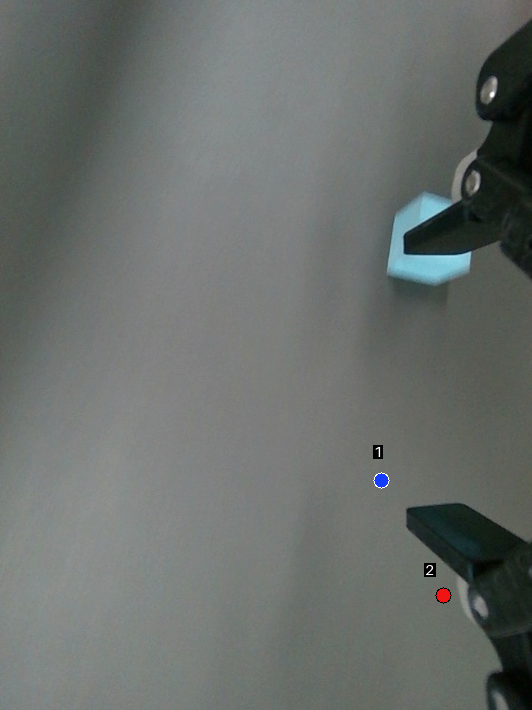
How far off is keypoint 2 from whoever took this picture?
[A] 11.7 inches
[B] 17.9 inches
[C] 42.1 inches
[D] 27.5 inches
[B]
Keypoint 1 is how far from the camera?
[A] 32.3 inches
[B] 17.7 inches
[B]
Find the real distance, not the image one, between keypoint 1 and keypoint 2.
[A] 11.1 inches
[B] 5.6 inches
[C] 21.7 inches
[B]
